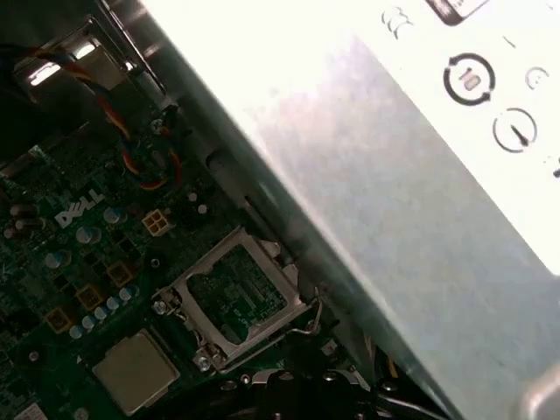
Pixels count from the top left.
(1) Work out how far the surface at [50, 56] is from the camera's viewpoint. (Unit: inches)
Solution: 4.2 in
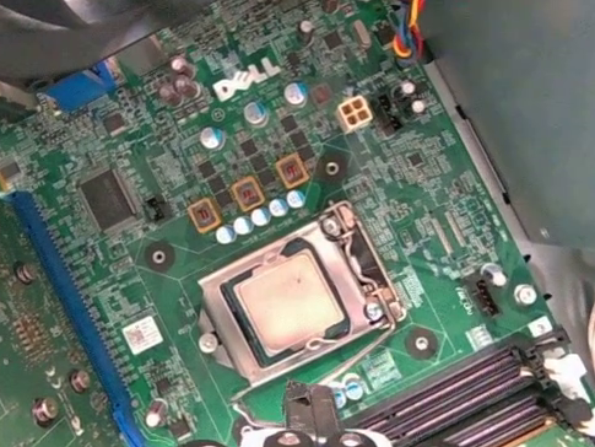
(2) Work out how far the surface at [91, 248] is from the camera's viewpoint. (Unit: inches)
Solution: 7.4 in
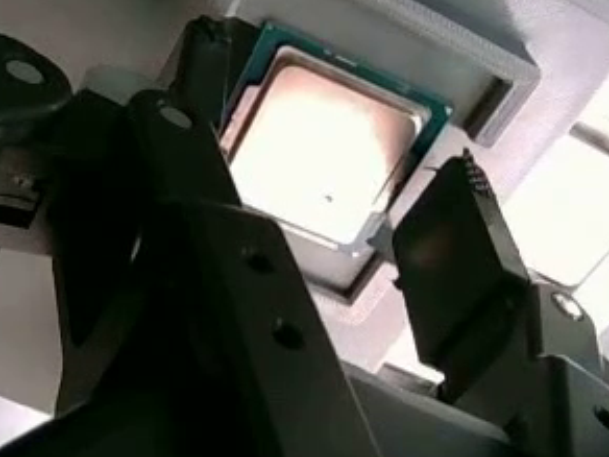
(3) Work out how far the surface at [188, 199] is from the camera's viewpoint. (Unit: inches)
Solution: 3.7 in
